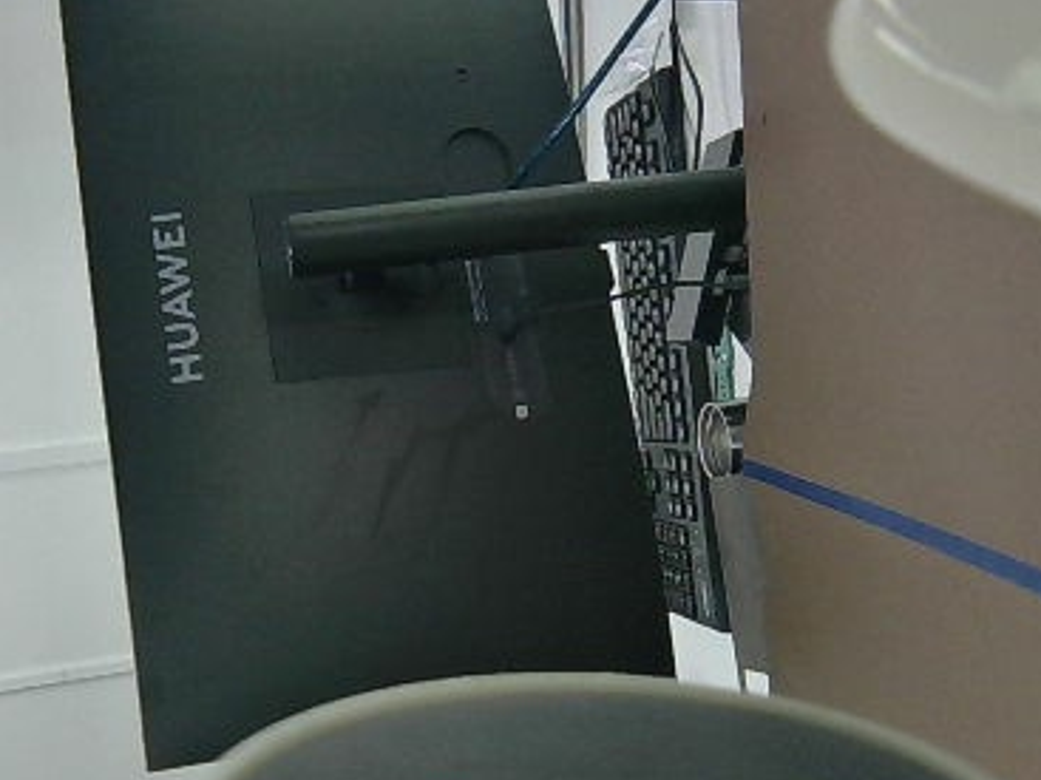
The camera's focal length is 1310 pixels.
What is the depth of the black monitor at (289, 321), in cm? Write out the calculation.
Real span: about 31.1 cm
Edge pixels: (100, 344), (607, 283)
Span in the image = sqrt((607 - 100)^2 + (344 - 283)^2) = 511 px
Depth = focal length * real span / span in the image = 1310 * 31.1 / 511 = 79.7 cm
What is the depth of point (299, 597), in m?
0.744
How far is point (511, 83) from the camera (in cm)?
85.2
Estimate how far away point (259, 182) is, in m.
0.795
